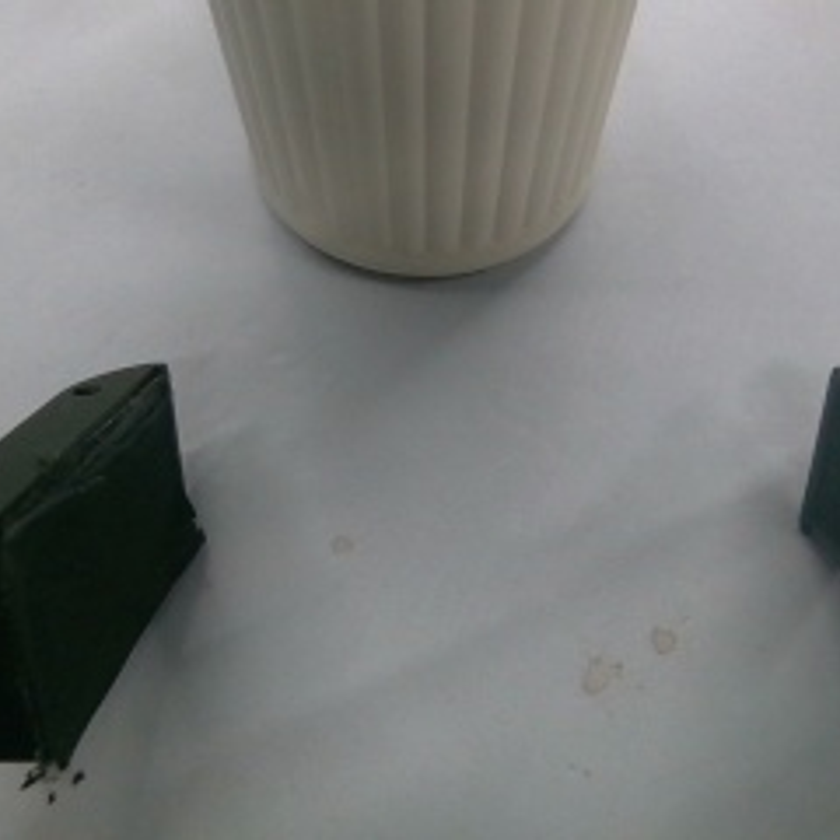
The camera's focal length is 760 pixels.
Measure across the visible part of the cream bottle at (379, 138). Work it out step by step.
True size ≈ 5.0 cm
Edges: (246, 138), (600, 138)
Size in pixels = 600 - 246 = 354 px
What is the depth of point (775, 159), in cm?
12.9
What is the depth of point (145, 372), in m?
0.087
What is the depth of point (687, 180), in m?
0.127
